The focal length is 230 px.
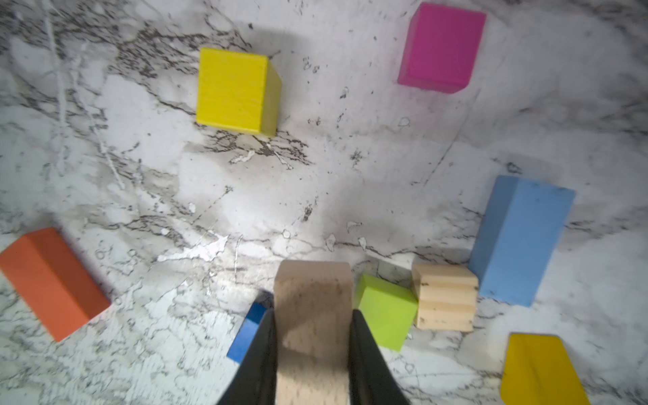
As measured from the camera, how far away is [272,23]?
0.395 feet

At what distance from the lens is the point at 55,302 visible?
13.6 cm

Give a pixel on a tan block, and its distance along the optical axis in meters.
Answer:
(312, 287), 0.083 meters

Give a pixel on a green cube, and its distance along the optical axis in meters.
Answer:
(385,312), 0.123 meters

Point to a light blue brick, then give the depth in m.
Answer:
(519, 238), 0.114 m

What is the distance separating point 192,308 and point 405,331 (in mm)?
131

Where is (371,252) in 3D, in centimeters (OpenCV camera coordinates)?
(3.4, 3.2, 13.5)

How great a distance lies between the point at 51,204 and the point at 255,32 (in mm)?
163

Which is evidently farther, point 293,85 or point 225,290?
point 225,290

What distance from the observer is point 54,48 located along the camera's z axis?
0.129 meters

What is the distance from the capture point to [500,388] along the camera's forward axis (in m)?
0.141

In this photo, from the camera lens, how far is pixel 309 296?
83mm

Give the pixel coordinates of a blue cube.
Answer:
(249,329)

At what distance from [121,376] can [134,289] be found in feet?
0.211

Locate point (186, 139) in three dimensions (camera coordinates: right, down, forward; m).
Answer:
(-0.075, -0.030, 0.132)

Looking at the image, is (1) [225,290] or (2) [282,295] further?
(1) [225,290]

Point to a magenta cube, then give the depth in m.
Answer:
[441,47], 0.103 m

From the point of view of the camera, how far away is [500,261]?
4.57 inches

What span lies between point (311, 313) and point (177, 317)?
116mm

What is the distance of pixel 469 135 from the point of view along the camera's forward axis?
4.80 inches

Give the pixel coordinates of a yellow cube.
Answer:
(235, 89)

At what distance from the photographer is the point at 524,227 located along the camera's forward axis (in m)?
0.113

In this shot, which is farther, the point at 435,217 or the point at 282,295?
the point at 435,217
